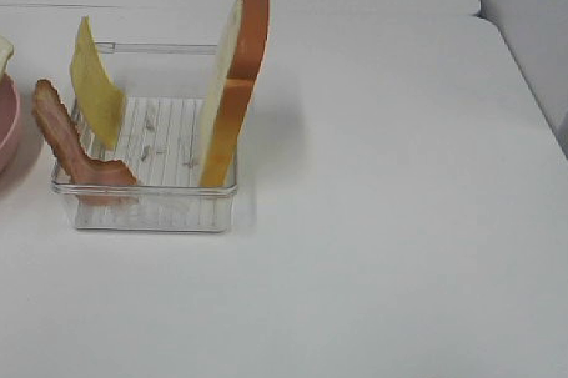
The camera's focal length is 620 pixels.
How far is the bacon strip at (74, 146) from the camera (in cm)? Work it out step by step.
Actual span ≈ 7.8 cm
Edge pixels: (32, 100), (109, 184)
Apparent span = √((109 - 32)² + (184 - 100)²) = 114 px
Distance = focal length × actual span / apparent span = 620 × 7.8 / 114 = 42.4 cm
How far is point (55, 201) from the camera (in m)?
0.496
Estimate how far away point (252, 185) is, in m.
0.509
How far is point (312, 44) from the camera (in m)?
0.640
